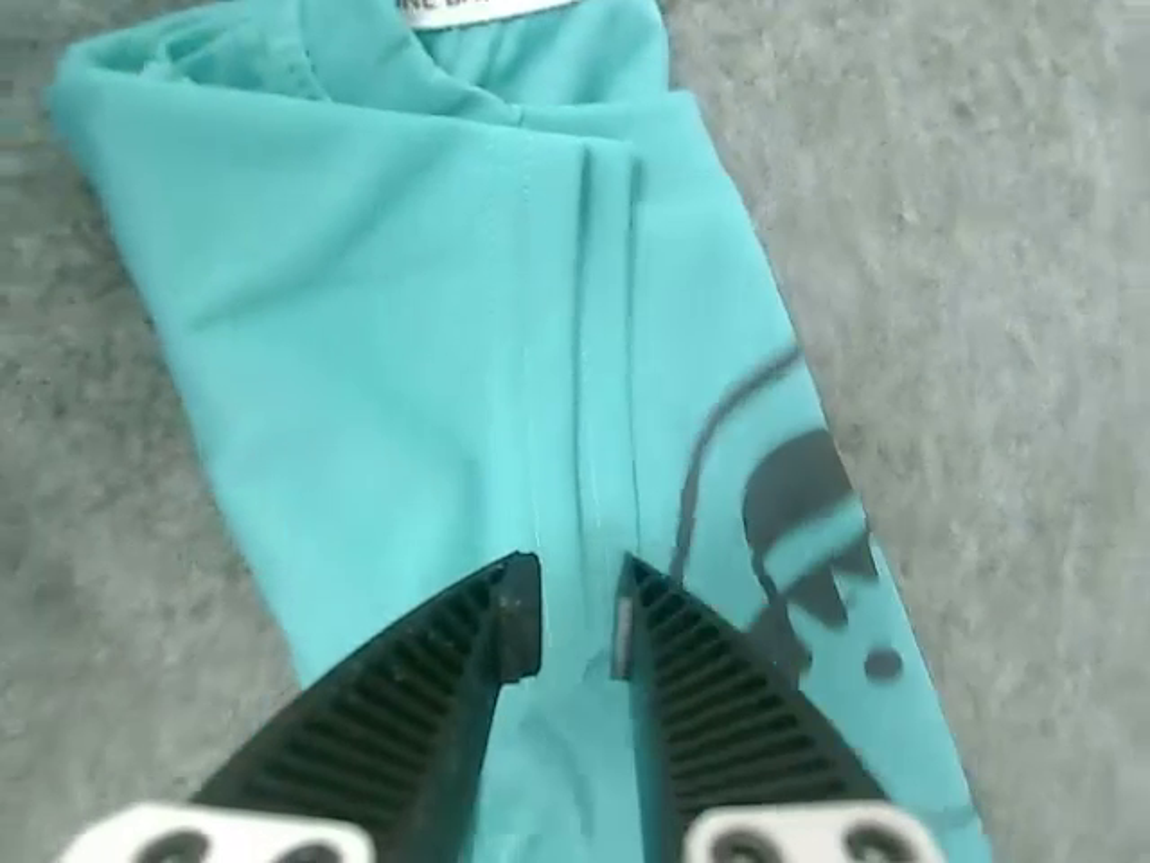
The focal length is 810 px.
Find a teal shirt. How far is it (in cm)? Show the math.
Location: (450, 270)
Opposite edges: (253, 573), (793, 340)
Apparent size = √((793 − 253)² + (573 − 340)²) = 588 px
Actual size ≈ 11.8 cm
Depth = focal length × actual size / apparent size = 810 × 11.8 / 588 = 16.3 cm
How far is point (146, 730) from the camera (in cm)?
16.9
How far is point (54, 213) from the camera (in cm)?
15.3
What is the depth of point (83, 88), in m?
0.14
